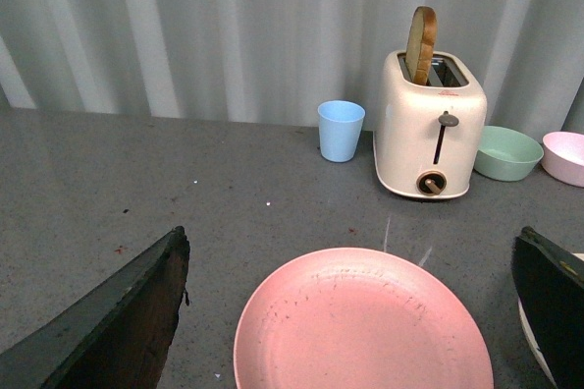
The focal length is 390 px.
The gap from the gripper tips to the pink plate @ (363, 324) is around 33.3cm.
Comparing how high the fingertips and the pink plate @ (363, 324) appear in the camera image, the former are higher.
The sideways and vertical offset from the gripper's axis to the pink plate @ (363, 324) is 4.2cm to the right and 27.5cm down.
